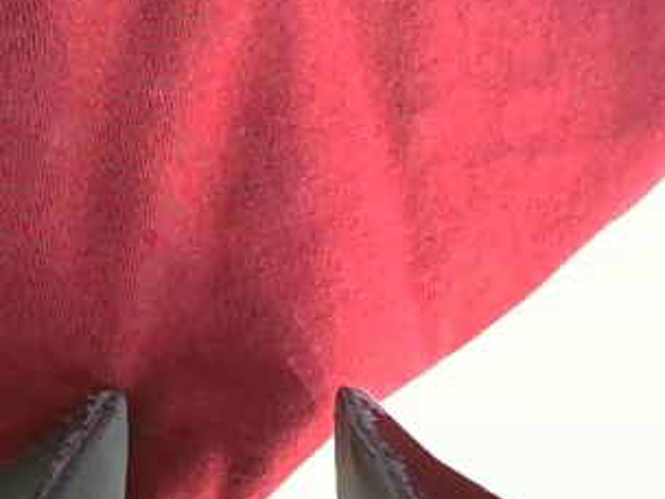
the dark maroon cloth t-shirt at (169, 103) z distance from camera - 13.3cm
point (64, 473) z distance from camera - 9.9cm
point (418, 412) z distance from camera - 22.4cm
point (526, 325) z distance from camera - 25.0cm
